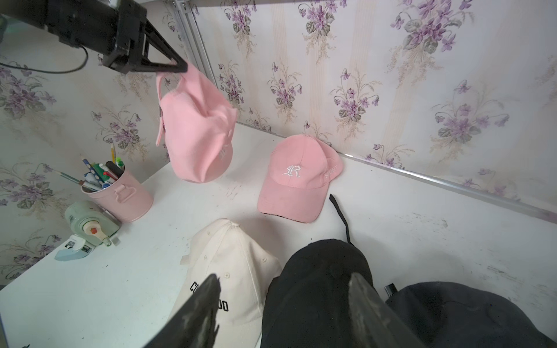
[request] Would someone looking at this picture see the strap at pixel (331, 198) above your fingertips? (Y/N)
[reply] Y
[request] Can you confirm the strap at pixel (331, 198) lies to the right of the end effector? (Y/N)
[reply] Y
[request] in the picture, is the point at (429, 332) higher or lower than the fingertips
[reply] lower
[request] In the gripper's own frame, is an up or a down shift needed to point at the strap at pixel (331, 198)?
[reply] down
